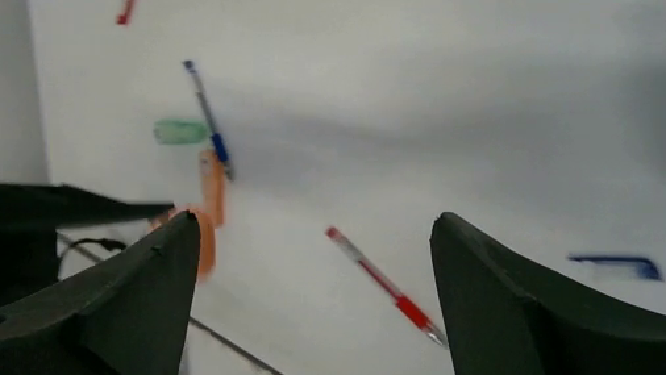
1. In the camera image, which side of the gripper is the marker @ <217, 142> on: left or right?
left
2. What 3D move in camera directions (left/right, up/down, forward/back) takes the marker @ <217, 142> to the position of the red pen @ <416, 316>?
right: 0.184m, down: 0.140m and back: 0.118m
